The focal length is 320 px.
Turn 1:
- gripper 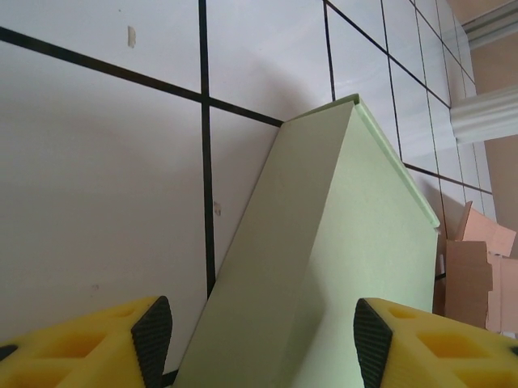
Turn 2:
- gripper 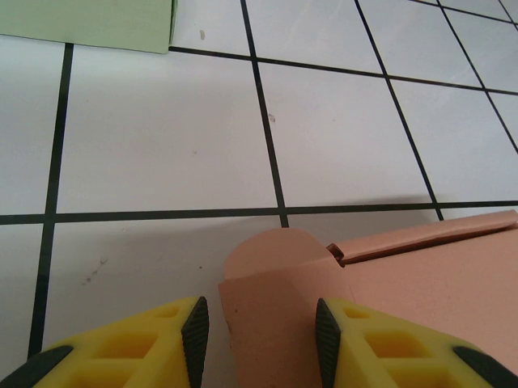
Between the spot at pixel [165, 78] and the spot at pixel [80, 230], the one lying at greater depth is the spot at pixel [165, 78].
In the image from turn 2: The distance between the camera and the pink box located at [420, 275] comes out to 4.5in.
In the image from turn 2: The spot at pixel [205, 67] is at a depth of 7.1in.
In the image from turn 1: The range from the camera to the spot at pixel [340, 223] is 4.5in.
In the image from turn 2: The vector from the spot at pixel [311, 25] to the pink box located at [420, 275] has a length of 7.4in.
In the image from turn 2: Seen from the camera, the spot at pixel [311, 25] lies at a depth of 8.9in.
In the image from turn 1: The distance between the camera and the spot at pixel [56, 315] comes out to 3.3in.
